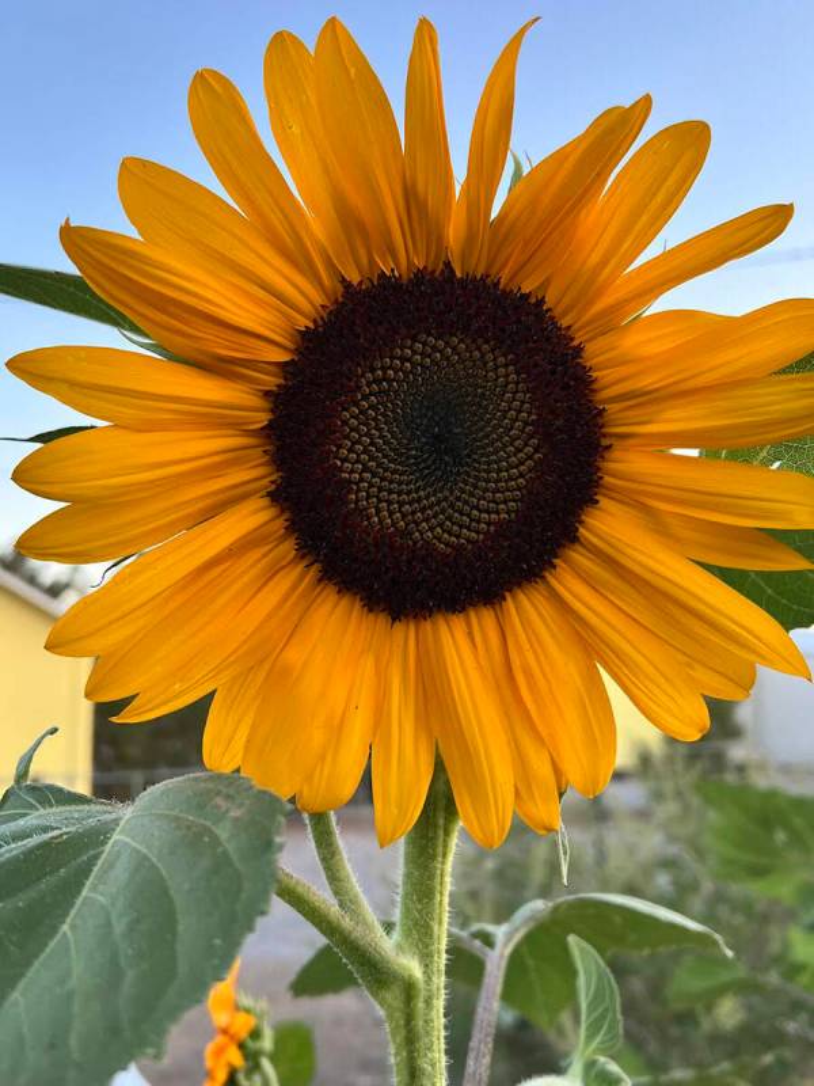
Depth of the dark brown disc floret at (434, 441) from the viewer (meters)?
0.511 meters.
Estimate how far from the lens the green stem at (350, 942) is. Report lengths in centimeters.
46.0 centimeters.
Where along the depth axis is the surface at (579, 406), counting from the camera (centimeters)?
49.7 centimeters.
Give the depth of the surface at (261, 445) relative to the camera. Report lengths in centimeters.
49.4 centimeters.
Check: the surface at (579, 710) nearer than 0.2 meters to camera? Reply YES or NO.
NO.
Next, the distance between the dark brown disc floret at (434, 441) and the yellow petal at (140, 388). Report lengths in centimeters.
9.1 centimeters.
